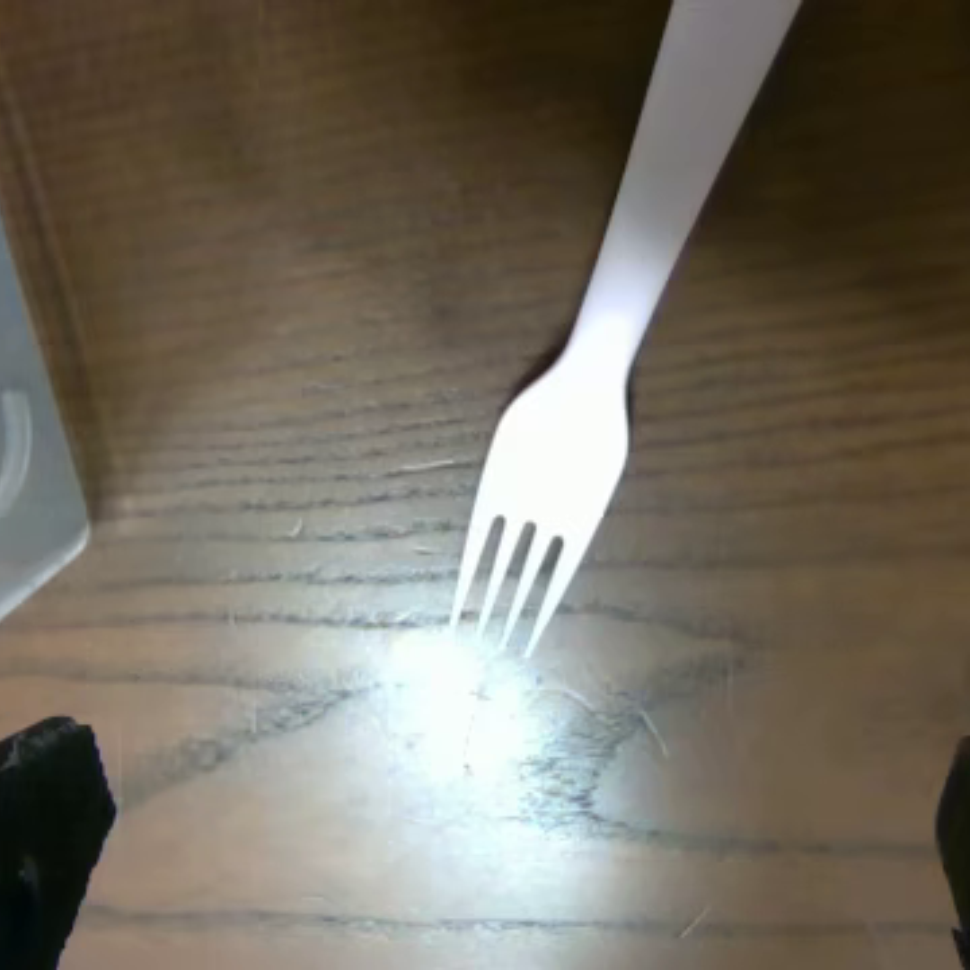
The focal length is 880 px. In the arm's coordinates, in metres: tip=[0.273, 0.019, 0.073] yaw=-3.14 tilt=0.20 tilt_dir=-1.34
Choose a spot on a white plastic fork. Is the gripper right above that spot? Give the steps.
White plastic fork: pixel (561, 435)
Where the gripper would land: (530, 554)
Gap right in the image ≈ 0.006 m
Gap up in the image ≈ 0.025 m
Image right, in the arm's axes = (cos(yaw), sin(yaw)) = (cos(-3.14), sin(-3.14)) = (-1.000, -0.002)
Image up, in the arm's axes = (-sin(yaw), cos(yaw)) = (0.002, -1.000)
Move = gap right × image right + gap up × image up = 0.006 × (-1.000, -0.002) + 0.025 × (0.002, -1.000) = (-0.006, -0.025) m
New position = tip + move = (0.273, 0.019) + (-0.006, -0.025) = (0.267, -0.006) m
Length of the move = √((-0.006)² + (-0.025)²) = 0.026 m
Lined up (within 0.02 m)? 0.026 ≥ 0.02, so no
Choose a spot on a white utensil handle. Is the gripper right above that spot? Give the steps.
White utensil handle: pixel (693, 117)
Where the gripper would land: (530, 554)
Gap right in the image ≈ 0.027 m
Gap up in the image ≈ 0.082 m
Image right, in the arm's axes = (cos(yaw), sin(yaw)) = (cos(-3.14), sin(-3.14)) = (-1.000, -0.002)
Image up, in the arm's axes = (-sin(yaw), cos(yaw)) = (0.002, -1.000)
Move = gap right × image right + gap up × image up = 0.027 × (-1.000, -0.002) + 0.082 × (0.002, -1.000) = (-0.027, -0.082) m
New position = tip + move = (0.273, 0.019) + (-0.027, -0.082) = (0.246, -0.063) m
Length of the move = √((-0.027)² + (-0.082)²) = 0.086 m
Lined up (within 0.02 m)? 0.086 ≥ 0.02, so no
